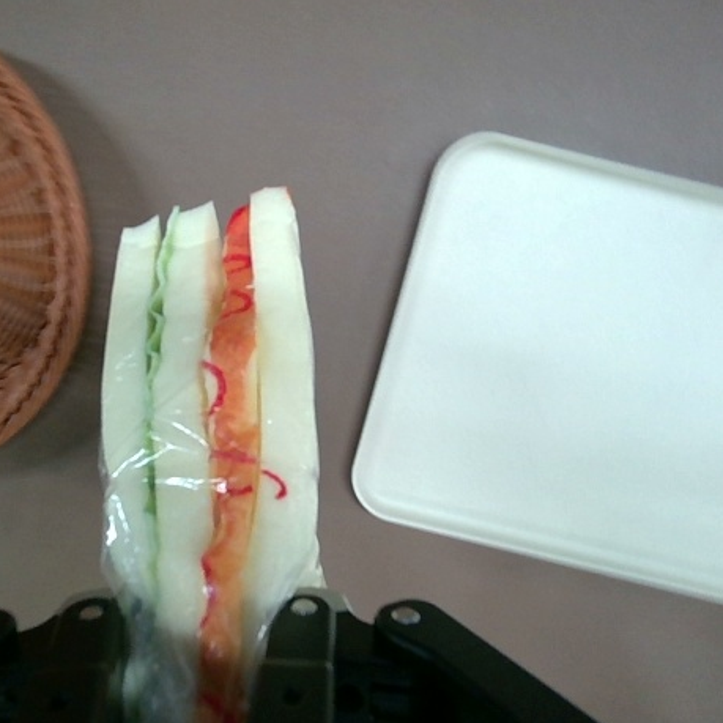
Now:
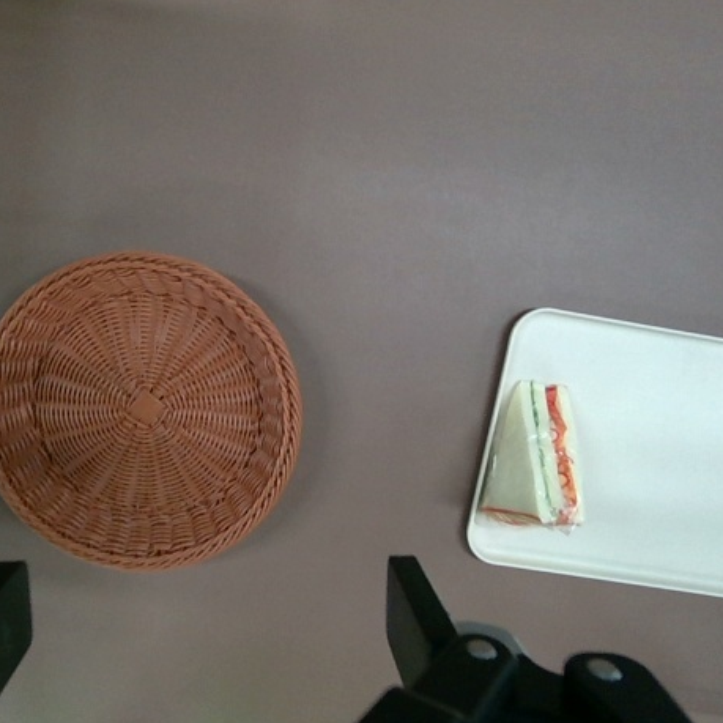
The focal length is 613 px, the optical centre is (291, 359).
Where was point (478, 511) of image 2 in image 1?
[369, 443]
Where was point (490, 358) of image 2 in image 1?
[404, 212]
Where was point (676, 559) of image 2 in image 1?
[663, 540]
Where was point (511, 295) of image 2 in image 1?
[445, 114]
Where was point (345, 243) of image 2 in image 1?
[190, 16]
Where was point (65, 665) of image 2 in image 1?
out of view
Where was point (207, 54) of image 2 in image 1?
out of view
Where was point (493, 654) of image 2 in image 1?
on the gripper
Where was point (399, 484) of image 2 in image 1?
hidden
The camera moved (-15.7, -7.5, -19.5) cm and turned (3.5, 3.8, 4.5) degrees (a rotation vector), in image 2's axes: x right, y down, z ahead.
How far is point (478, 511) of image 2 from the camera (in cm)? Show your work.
In image 1: (369, 443)
Lens distortion: small
Without the rotation = (369, 443) rotated by (-3.5, -3.8, -4.5) degrees = (336, 476)
Disparity in x = 336 - 478 = -142 px
Pixels from centre = 336 - 291 = 45 px
Depth = (focal length · move right - pixels from centre · move ahead) / disparity = (613 · (-15.7) - 45 · (-19.5)) / (-142) = (-9624.1 - (-877.5)) / (-142) = -8746.6 / (-142) = 61.6 cm
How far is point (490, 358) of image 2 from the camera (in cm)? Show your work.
In image 1: (404, 212)
Lens distortion: small
Without the rotation = (404, 212) rotated by (-3.5, -3.8, -4.5) degrees = (351, 246)
Disparity in x = 351 - 490 = -139 px
Pixels from centre = 351 - 291 = 60 px
Depth = (focal length · move right - pixels from centre · move ahead) / disparity = (613 · (-15.7) - 60 · (-19.5)) / (-139) = (-9624.1 - (-1170)) / (-139) = -8454.1 / (-139) = 60.8 cm
